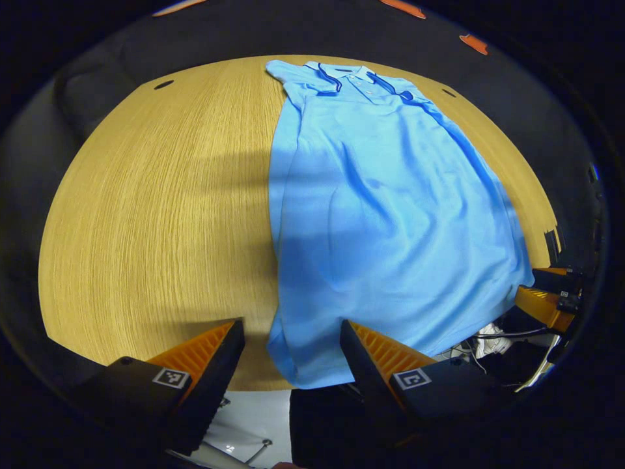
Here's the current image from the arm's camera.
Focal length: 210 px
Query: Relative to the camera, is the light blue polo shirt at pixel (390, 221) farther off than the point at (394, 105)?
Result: no
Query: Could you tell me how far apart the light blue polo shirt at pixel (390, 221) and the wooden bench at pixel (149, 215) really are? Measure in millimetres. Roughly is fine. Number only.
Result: 231
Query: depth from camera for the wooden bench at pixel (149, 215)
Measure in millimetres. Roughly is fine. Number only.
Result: 157
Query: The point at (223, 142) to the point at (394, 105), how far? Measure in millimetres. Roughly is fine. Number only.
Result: 294
